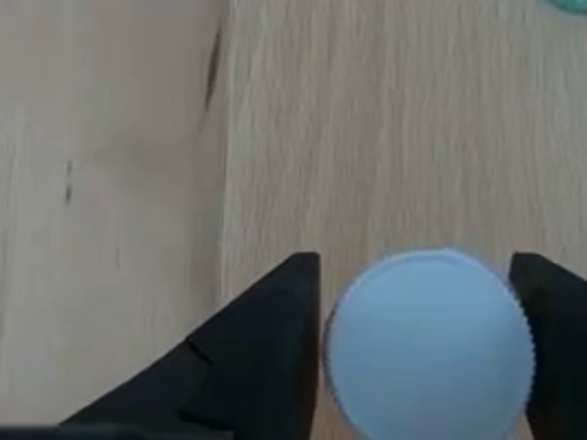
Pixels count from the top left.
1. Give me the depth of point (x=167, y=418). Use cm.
6.3 cm
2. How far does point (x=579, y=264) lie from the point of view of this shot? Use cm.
15.6 cm
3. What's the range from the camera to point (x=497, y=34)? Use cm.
16.7 cm
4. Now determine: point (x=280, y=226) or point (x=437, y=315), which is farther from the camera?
Point (x=280, y=226)
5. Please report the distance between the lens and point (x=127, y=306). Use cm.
19.6 cm
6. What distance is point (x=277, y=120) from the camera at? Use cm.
16.2 cm
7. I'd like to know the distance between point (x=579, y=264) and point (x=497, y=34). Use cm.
5.8 cm
